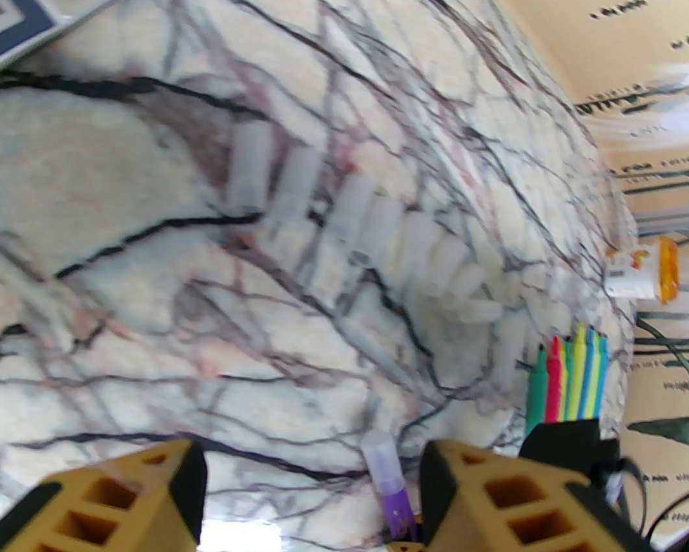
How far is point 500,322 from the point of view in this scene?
0.306 m

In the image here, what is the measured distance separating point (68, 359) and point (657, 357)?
940mm

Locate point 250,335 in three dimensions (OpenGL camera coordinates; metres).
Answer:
(-0.039, -0.025, -0.175)

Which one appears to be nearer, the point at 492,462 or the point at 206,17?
the point at 492,462

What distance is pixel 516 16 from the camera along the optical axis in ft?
1.325

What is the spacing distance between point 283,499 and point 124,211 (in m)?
0.145

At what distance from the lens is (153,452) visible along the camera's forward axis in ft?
0.258

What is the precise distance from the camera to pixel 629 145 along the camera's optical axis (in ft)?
1.871

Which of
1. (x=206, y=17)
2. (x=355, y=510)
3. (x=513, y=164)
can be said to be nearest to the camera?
(x=206, y=17)

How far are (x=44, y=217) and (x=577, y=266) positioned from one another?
18.98 inches

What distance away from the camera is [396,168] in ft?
0.773

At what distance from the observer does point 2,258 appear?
0.363 ft

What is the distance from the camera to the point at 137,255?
145 mm

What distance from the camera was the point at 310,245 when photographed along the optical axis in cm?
19.6

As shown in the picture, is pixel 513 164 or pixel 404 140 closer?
pixel 404 140

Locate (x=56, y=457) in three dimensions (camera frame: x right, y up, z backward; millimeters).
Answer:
(-103, -69, -119)

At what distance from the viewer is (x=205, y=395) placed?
0.527ft

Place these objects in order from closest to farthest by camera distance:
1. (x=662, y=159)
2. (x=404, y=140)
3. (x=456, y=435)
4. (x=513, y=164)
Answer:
(x=404, y=140)
(x=456, y=435)
(x=513, y=164)
(x=662, y=159)

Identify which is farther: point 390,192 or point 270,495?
point 390,192

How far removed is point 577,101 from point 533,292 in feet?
1.192

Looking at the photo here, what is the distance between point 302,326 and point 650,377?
0.837 metres

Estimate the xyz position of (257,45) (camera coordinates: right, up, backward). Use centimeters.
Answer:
(-4.0, 10.8, -17.9)

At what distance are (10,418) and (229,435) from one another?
0.091 metres
